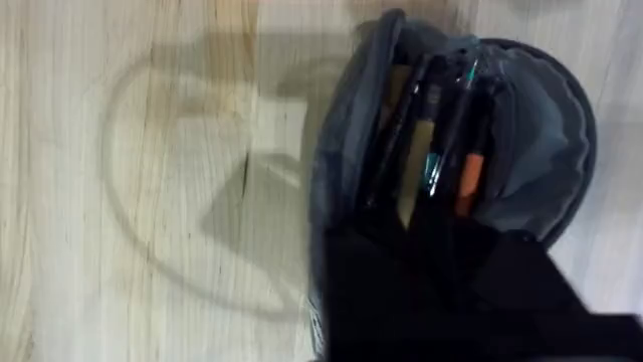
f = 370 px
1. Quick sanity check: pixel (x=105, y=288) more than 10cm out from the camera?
Yes.
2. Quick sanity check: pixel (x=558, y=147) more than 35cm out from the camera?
No.
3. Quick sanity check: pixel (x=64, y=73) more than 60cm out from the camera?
No.
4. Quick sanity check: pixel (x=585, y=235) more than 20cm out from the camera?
Yes.
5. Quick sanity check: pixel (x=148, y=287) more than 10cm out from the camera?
Yes.
